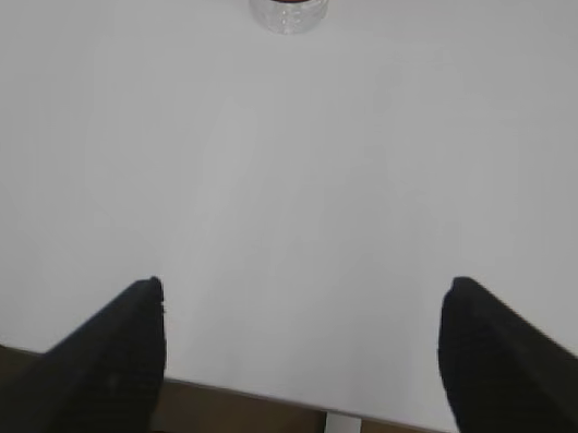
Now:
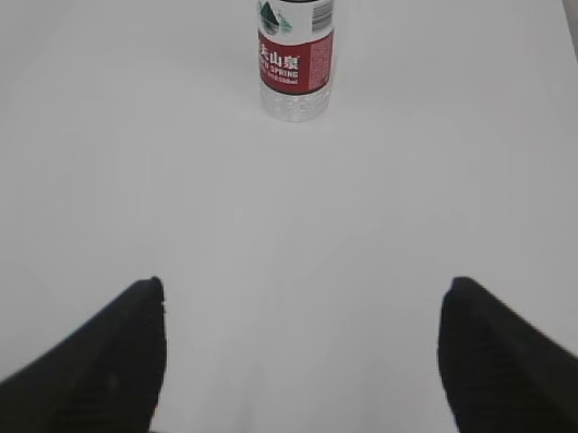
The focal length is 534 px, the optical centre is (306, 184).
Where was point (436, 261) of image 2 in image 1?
[438, 194]
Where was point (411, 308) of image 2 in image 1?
[410, 245]
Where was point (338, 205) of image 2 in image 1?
[335, 132]
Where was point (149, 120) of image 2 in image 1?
[124, 29]
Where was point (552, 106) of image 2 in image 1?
[574, 18]
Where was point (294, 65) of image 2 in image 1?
out of view
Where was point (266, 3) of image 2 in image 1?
out of view
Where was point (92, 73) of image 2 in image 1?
out of view
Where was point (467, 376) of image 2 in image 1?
on the gripper
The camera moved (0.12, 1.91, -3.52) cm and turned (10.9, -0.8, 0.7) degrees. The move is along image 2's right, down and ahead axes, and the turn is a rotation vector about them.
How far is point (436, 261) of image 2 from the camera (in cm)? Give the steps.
Same point in image 1: (438, 194)
Lens distortion: small
Without the rotation = (438, 194) rotated by (-10.9, 0.8, -0.7) degrees = (450, 296)
Disparity in y = 296 − 261 = 35 px
Pixels from centre = 296 − 184 = 112 px
Depth = (focal length × move down − pixels from centre × move ahead) / disparity = (534 × 1.91 − 112 × (-3.52)) / 35 = (1019.94 − (-394.24)) / 35 = 1414.18 / 35 = 40.4 cm
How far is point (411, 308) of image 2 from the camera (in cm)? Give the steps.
Same point in image 1: (410, 245)
Lens distortion: small
Without the rotation = (410, 245) rotated by (-10.9, 0.8, -0.7) degrees = (424, 350)
Disparity in y = 350 − 308 = 42 px
Pixels from centre = 350 − 184 = 166 px
Depth = (focal length × move down − pixels from centre × move ahead) / disparity = (534 × 1.91 − 166 × (-3.52)) / 42 = (1019.94 − (-584.32)) / 42 = 1604.26 / 42 = 38.2 cm
